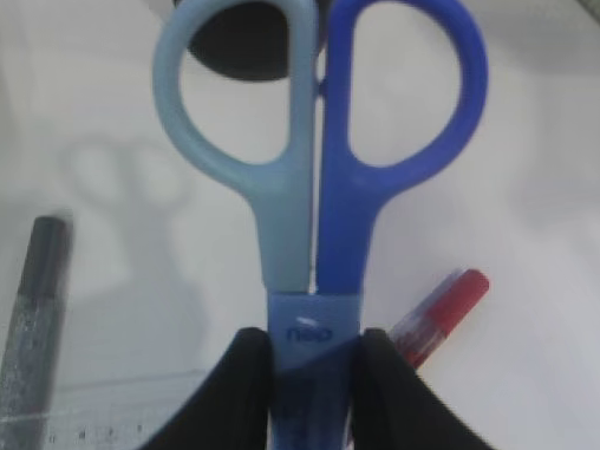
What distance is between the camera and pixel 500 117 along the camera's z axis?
298mm

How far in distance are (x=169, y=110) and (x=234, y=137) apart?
0.18 meters

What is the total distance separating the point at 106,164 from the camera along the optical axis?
0.27m

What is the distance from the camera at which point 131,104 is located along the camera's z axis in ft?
0.91

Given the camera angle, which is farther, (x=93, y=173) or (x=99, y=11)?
(x=99, y=11)

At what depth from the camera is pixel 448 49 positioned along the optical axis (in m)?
0.31

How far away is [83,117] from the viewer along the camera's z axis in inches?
10.73

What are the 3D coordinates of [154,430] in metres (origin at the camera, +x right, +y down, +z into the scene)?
(-0.056, 0.079, 0.225)

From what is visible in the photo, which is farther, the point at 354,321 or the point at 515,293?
the point at 515,293

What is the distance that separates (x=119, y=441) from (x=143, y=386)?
21mm

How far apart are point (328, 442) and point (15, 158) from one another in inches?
8.27

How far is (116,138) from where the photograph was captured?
0.887 ft

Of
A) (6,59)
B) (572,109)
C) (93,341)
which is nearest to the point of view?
(93,341)

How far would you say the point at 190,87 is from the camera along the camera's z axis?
28.4 cm

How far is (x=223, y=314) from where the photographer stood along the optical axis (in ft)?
0.80

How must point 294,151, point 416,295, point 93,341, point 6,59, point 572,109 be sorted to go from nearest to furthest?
1. point 294,151
2. point 93,341
3. point 416,295
4. point 6,59
5. point 572,109

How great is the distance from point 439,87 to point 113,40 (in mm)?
166

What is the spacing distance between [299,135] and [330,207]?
0.01m

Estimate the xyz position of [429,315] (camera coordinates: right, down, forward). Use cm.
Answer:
(5.5, 3.9, 24.8)

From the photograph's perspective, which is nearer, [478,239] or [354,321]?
[354,321]

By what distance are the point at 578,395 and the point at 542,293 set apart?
0.146 ft

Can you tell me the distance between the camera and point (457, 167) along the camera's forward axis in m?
0.28

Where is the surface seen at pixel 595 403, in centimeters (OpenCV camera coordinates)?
(12.5, 7.5, 24.8)
